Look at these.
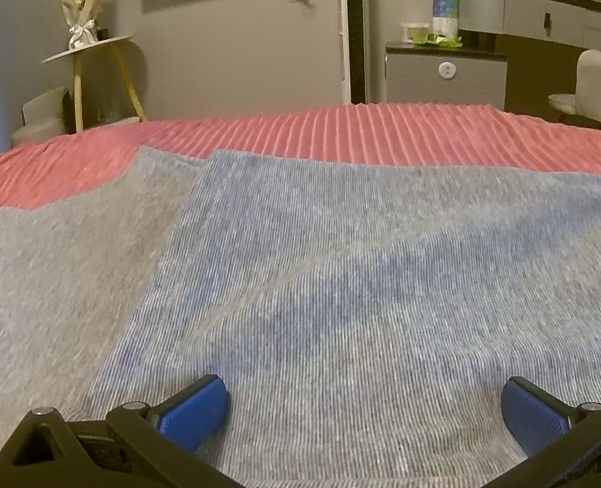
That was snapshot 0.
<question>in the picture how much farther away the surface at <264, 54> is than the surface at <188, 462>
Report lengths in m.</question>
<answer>1.76 metres.</answer>
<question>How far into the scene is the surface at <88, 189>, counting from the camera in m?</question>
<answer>0.47 metres.</answer>
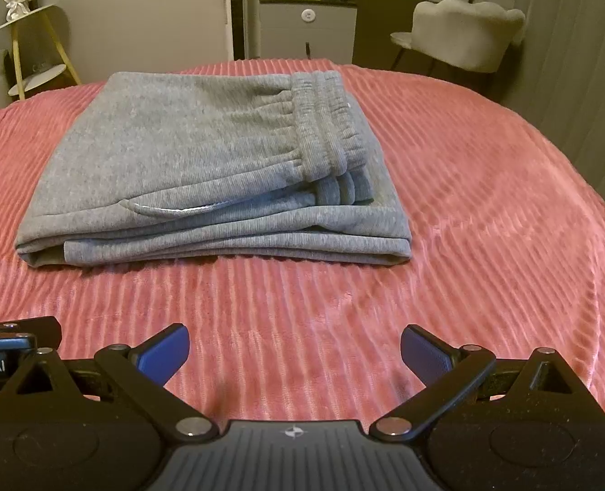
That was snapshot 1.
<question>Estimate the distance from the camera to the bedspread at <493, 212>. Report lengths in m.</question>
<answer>0.33 metres.</answer>
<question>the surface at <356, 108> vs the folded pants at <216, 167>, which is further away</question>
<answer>The surface at <356, 108>.</answer>
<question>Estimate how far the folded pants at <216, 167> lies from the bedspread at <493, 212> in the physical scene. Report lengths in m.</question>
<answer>0.29 metres.</answer>
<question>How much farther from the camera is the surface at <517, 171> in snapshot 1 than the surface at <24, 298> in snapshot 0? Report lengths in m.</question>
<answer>0.14 metres.</answer>
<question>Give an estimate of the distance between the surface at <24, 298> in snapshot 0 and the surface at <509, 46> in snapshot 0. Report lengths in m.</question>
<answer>1.51 metres.</answer>
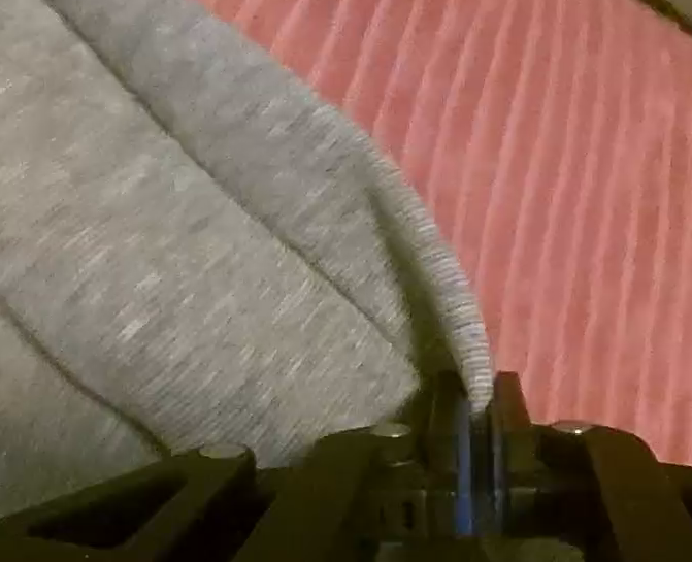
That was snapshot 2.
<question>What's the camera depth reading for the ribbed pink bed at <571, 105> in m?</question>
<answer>0.26 metres.</answer>
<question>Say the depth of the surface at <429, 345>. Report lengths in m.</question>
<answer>0.14 metres.</answer>
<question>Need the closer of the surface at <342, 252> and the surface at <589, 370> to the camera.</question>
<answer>The surface at <342, 252>.</answer>
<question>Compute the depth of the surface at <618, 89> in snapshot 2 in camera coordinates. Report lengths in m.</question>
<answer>0.28 metres.</answer>
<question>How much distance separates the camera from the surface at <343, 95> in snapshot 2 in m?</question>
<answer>0.22 metres.</answer>
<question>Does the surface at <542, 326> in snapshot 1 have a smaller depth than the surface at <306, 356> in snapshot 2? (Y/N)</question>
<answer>N.</answer>
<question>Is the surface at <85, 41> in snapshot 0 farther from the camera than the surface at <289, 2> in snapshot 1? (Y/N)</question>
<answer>Y.</answer>
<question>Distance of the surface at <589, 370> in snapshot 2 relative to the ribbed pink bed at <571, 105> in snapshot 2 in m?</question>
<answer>0.10 metres.</answer>
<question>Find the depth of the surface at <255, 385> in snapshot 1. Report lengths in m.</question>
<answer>0.21 metres.</answer>
